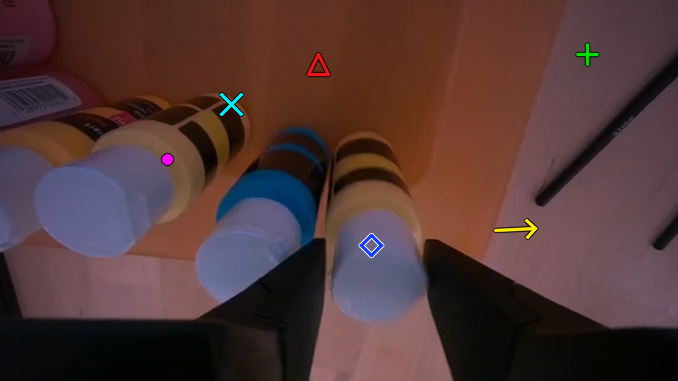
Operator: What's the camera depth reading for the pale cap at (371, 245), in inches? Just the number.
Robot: 3.6
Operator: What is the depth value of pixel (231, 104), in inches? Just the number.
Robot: 6.5
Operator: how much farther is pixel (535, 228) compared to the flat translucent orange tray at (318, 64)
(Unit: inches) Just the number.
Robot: 1.4
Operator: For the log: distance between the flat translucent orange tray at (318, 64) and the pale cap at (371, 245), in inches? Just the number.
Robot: 4.3
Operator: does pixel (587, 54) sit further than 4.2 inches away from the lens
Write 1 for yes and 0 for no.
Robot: 1
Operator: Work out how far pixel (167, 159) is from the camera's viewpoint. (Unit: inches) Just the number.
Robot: 4.1
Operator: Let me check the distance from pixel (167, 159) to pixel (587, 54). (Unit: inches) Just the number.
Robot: 7.4
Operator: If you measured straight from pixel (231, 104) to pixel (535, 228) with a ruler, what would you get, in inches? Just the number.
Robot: 7.2
